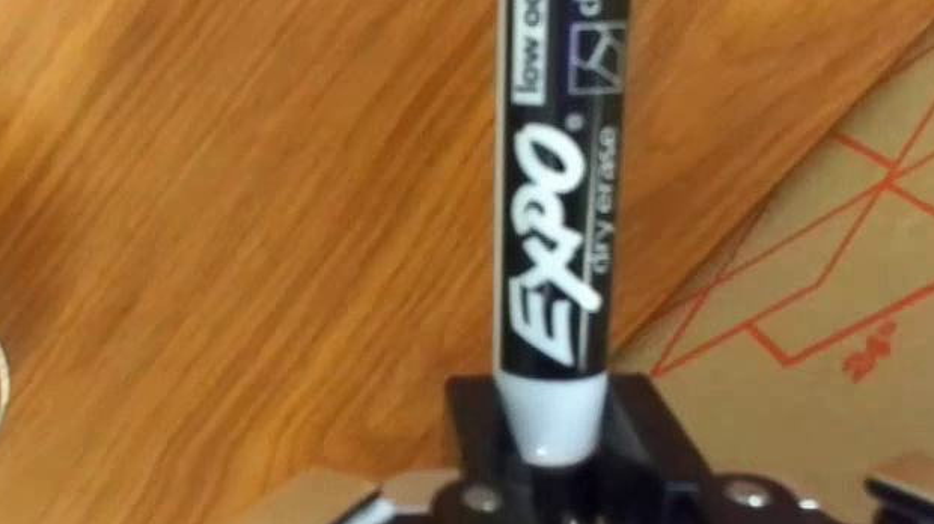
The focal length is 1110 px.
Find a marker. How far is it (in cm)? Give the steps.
Location: (543, 198)
Edges: (497, 122), (622, 124)
Size in the image = sqrt((622 - 497)**2 + (124 - 122)**2) = 125 px
Real size ~ 1.6 cm
Distance = focal length * real size / size in the image = 1110 * 1.6 / 125 = 14.2 cm
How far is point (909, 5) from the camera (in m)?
0.279
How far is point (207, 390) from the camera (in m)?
0.304
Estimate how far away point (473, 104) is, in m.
0.278
